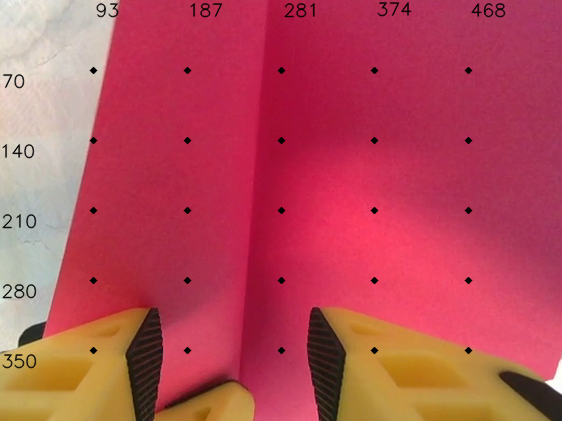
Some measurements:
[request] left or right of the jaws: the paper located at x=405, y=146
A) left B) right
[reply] B)
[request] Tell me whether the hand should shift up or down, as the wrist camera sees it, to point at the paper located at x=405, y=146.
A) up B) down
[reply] A)
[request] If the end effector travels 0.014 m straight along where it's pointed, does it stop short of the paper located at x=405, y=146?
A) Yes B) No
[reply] A)
